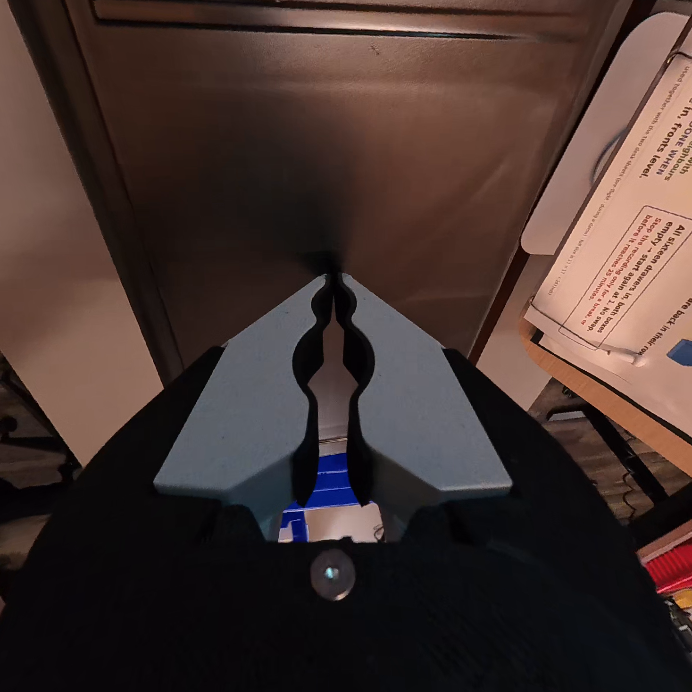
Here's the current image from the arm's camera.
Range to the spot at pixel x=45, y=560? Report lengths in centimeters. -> 5.6cm
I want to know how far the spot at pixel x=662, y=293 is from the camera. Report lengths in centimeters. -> 29.4cm
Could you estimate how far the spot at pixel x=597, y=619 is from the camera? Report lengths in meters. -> 0.052m
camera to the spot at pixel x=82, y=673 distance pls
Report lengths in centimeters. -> 4.4cm
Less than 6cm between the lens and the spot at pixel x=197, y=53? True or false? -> False
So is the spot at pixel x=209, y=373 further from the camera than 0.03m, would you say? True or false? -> True
